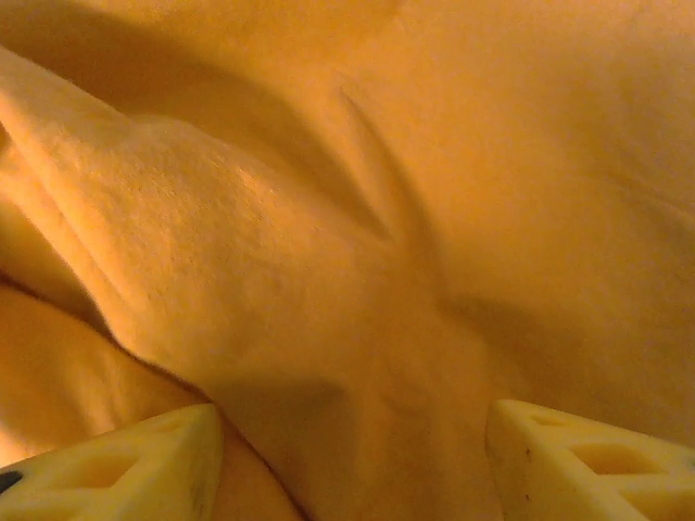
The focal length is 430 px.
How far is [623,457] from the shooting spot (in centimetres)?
7.0

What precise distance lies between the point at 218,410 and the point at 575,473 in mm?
67

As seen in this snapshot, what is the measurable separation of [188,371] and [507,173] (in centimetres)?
10.8

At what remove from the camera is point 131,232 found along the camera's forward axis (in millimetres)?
84

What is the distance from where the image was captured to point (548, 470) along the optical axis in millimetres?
67

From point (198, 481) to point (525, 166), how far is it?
124mm

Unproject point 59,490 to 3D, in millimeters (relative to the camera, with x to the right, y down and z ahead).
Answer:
(-42, 33, 60)

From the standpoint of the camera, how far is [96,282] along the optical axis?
0.285 feet

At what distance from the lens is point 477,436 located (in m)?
0.113

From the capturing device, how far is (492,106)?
5.53 inches

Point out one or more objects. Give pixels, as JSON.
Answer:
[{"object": "cloth", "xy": [358, 217]}]

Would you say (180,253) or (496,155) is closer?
(180,253)

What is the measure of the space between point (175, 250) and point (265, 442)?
0.154ft

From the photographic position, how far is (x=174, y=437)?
0.244 feet

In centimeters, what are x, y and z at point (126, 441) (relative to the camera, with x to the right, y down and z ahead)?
(-3.9, 3.2, 7.3)

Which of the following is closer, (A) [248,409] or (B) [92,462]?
(B) [92,462]

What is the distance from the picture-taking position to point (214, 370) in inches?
3.40
